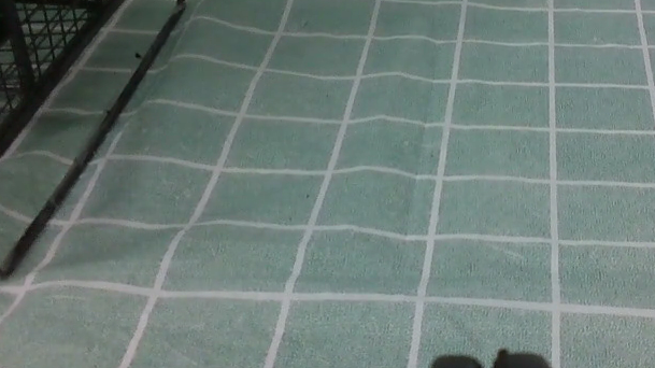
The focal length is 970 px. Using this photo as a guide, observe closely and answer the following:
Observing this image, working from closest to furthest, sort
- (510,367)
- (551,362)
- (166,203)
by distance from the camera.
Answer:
1. (510,367)
2. (551,362)
3. (166,203)

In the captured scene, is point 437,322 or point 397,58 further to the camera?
point 397,58

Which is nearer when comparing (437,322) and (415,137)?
(437,322)

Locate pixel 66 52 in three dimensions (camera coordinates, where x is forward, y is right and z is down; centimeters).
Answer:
(43.1, -10.9, -5.6)

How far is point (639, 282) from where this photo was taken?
337 millimetres

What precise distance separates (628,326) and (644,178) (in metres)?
0.09

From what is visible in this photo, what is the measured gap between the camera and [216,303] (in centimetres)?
35.6

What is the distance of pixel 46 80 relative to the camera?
1.370 feet

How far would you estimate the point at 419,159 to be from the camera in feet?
1.35

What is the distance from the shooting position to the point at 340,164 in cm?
41.9

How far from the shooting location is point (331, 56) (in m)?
0.49

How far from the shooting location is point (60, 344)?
13.75 inches

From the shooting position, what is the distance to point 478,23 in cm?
50.9

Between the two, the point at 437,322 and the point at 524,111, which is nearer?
the point at 437,322

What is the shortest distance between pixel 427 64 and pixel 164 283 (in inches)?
7.10

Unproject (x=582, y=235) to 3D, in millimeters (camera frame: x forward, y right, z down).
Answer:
(361, 96, 20)

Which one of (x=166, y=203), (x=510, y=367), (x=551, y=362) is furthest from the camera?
(x=166, y=203)

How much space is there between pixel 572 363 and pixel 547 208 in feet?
0.27

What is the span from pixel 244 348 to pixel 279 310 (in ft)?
0.07

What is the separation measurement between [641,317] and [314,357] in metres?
0.11

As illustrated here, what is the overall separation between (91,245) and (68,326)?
0.04 meters

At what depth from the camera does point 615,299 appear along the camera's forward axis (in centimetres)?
33.1

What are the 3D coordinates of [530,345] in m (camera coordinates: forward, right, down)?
(0.319, 0.067, 0.054)
